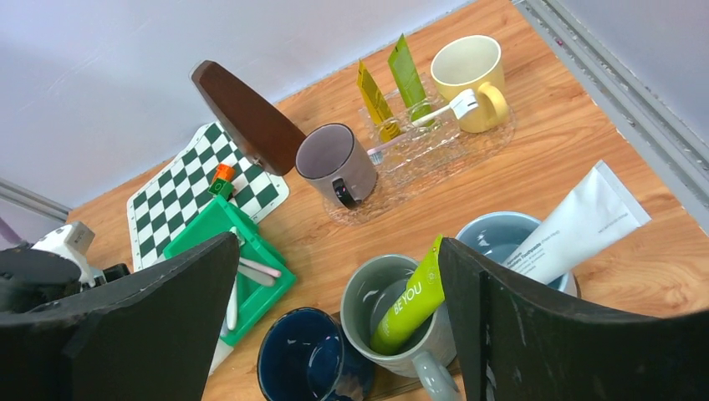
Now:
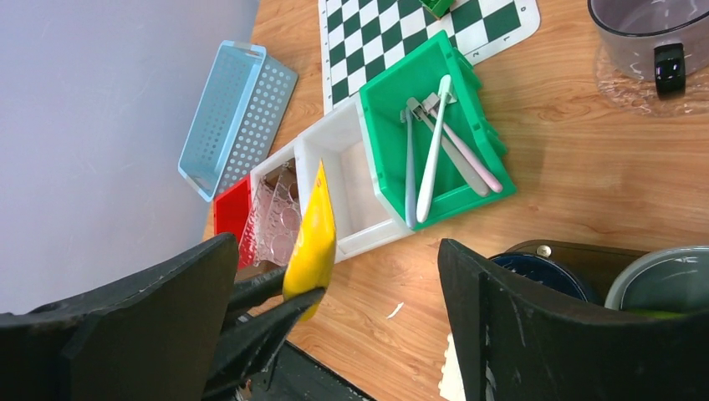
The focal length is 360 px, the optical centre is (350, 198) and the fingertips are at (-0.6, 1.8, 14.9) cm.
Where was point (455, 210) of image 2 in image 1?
[258, 311]
